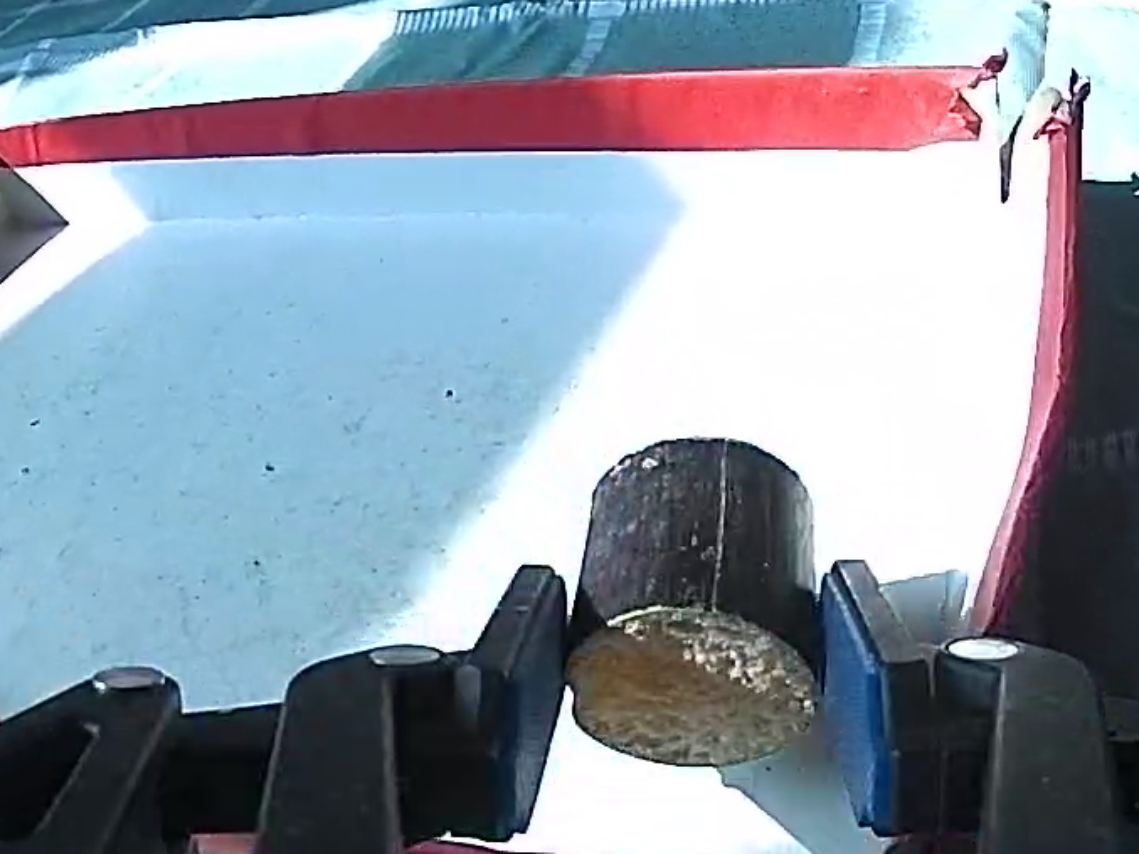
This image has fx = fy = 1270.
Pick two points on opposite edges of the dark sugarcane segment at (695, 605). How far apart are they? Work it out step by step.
Actual size ≈ 3.9 cm
Opposite edges: (688, 763), (703, 439)
Size in the image = √((703 − 688)² + (763 − 439)²) = 324 px
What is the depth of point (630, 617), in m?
0.13
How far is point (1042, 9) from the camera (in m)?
0.37
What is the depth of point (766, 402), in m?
0.24
